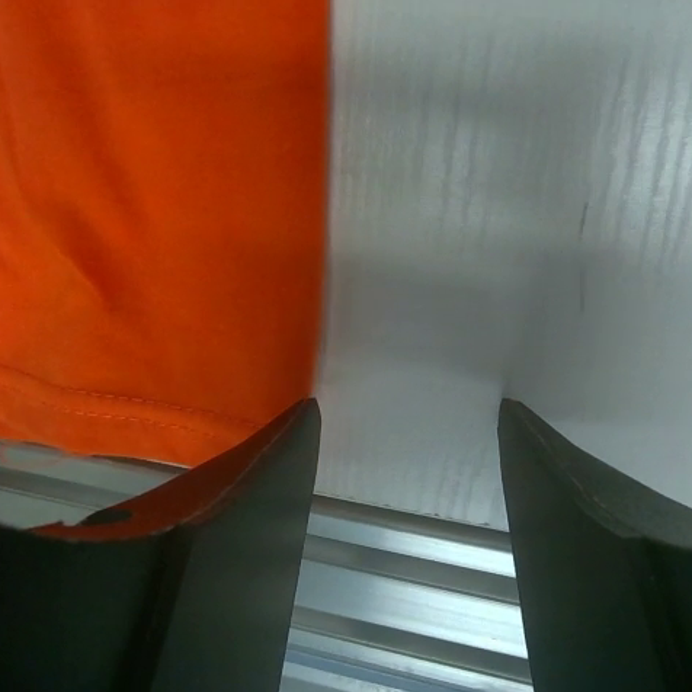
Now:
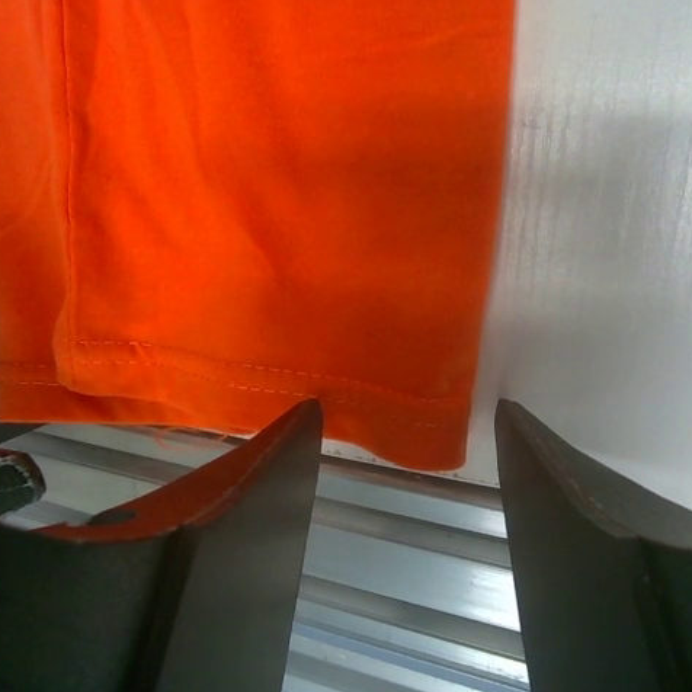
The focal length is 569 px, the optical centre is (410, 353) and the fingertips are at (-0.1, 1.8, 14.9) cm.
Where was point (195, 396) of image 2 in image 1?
[33, 418]
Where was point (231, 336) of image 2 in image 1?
[65, 360]
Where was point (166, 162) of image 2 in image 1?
out of view
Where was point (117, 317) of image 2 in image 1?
out of view
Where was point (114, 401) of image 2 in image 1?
out of view
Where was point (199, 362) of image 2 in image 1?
[35, 384]
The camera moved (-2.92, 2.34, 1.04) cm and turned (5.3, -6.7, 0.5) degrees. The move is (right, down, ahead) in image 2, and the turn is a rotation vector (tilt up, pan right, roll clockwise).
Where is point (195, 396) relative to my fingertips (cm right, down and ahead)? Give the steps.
Same point in image 1: (33, 418)
Lens distortion: small
Without the rotation = (33, 418) rotated by (-5.3, 6.7, -0.5) degrees = (118, 469)
Disparity in x = 118 - 195 = -77 px
Pixels from centre = 118 - 410 = -292 px
Depth = (focal length * move right - pixels from centre * move ahead) / disparity = (569 * (-2.92) - (-292) * 1.04) / (-77) = (-1661.48 - (-303.68)) / (-77) = -1357.8 / (-77) = 17.6 cm
Right of the camera = (x - centre x) * depth / focal length = (195 - 410) * 17.6 / 569 = -6.7 cm
Down from the camera = (y - centre y) * depth / focal length = (396 - 353) * 17.6 / 569 = 1.3 cm
From the fingertips = (right, down, depth) - fingertips = (-6.7, 1.3, 17.6) - (-0.1, 1.8, 14.9) = (-6.6, -0.5, 2.7) cm
Would the fingertips close on that exact spot? no
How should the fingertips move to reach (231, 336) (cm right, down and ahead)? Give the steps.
Same point in image 1: (65, 360)
Lens distortion: small
Without the rotation = (65, 360) rotated by (-5.3, 6.7, -0.5) degrees = (149, 413)
Disparity in x = 149 - 231 = -82 px
Pixels from centre = 149 - 410 = -261 px
Depth = (focal length * move right - pixels from centre * move ahead) / disparity = (569 * (-2.92) - (-261) * 1.04) / (-82) = (-1661.48 - (-271.44)) / (-82) = -1390.04 / (-82) = 17.0 cm
Right of the camera = (x - centre x) * depth / focal length = (231 - 410) * 17.0 / 569 = -5.3 cm
Down from the camera = (y - centre y) * depth / focal length = (336 - 353) * 17.0 / 569 = -0.5 cm
From the fingertips = (right, down, depth) - fingertips = (-5.3, -0.5, 17.0) - (-0.1, 1.8, 14.9) = (-5.2, -2.3, 2.1) cm
Would the fingertips close on that exact spot? no
